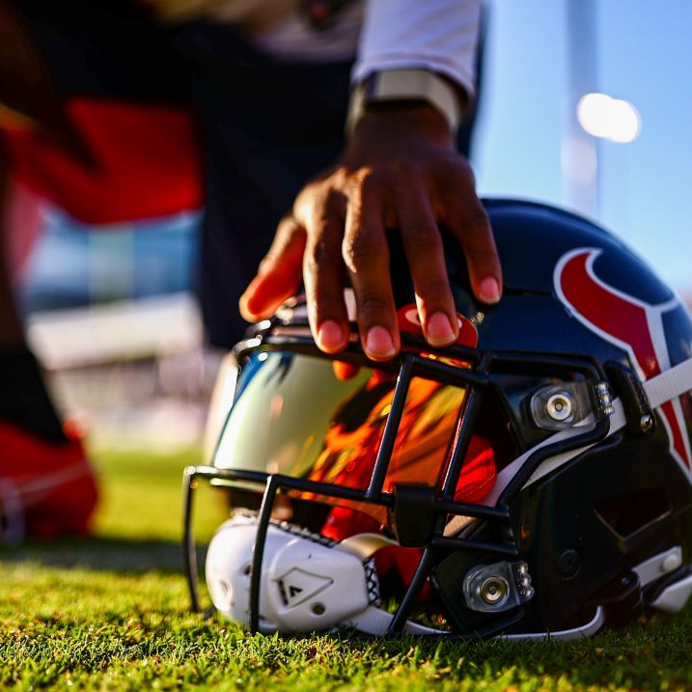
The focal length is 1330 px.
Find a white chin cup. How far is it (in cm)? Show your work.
Location: (286, 580)
Opposite edges: (207, 559), (375, 608)
Size in the image = √((375 − 207)² + (608 − 559)²) = 175 px
Physical size ≈ 9.3 cm
Distance = focal length × physical size ÷ size in the image = 1330 × 9.3 ÷ 175 = 70.7 cm
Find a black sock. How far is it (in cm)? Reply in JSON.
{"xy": [14, 391], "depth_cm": 113.3}
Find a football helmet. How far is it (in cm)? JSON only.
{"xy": [466, 456], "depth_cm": 71.3}
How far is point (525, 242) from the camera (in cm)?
75.1
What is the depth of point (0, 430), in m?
1.128
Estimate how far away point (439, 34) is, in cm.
80.8
